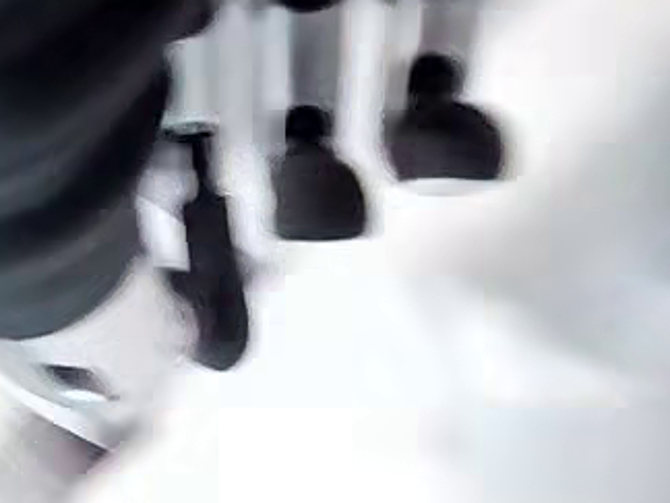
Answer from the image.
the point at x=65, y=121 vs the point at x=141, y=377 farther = The point at x=141, y=377.
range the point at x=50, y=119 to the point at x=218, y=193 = 0.116 metres.
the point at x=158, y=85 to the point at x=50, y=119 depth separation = 0.045 metres.
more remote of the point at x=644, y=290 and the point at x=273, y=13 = The point at x=644, y=290.
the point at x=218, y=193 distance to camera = 0.188 metres.
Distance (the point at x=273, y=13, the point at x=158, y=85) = 0.047 metres.
